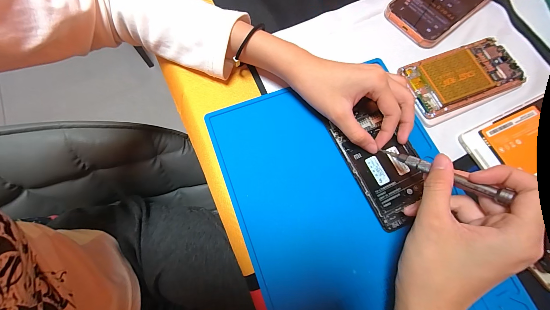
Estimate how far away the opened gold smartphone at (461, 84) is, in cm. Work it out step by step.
Edges: (416, 101), (516, 62)
Real size parallel to the image plane ≈ 12.9 cm
Size in pixels = √((516 − 416)² + (101 − 62)²) = 107 px
Focal length ≈ 230 px
Distance from the camera = focal length × real size / size in pixels = 230 × 12.9 / 107 = 27.7 cm
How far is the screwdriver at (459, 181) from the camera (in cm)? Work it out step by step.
Edges: (380, 151), (514, 197)
Real size parallel to the image plane ≈ 12.2 cm
Size in pixels = √((514 − 380)² + (197 − 151)²) = 142 px
Distance from the camera = focal length × real size / size in pixels = 230 × 12.2 / 142 = 19.8 cm
